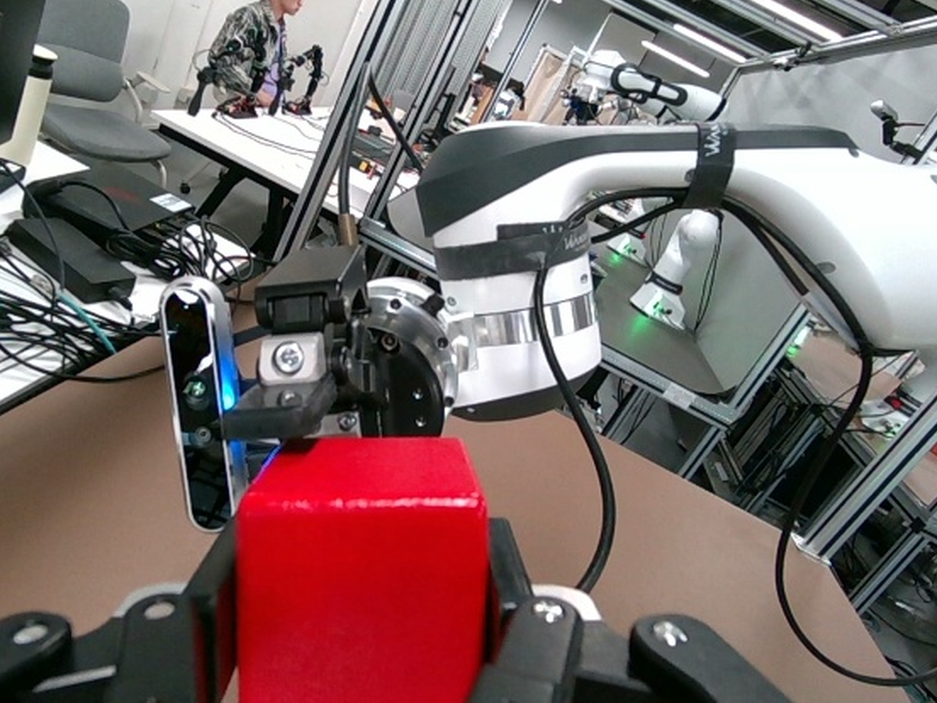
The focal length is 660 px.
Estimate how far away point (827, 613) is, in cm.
108.2
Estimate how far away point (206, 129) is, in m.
2.226
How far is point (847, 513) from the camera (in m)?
1.296
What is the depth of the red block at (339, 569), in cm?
12.8
